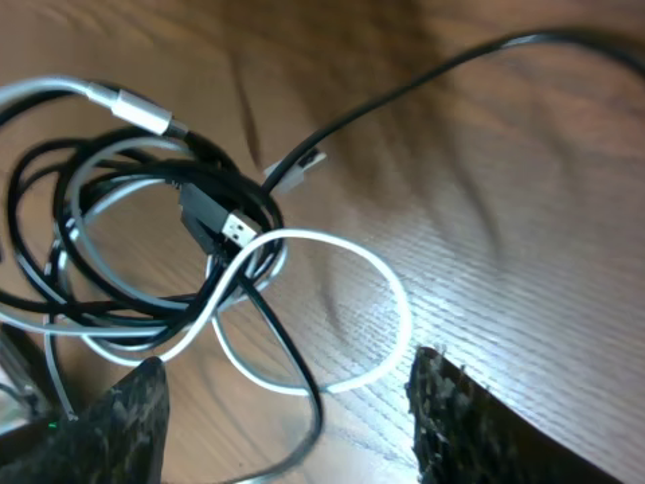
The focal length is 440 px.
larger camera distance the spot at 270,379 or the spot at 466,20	The spot at 270,379.
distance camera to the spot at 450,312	23 cm.
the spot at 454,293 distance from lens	22 cm.
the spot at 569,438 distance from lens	20 cm.
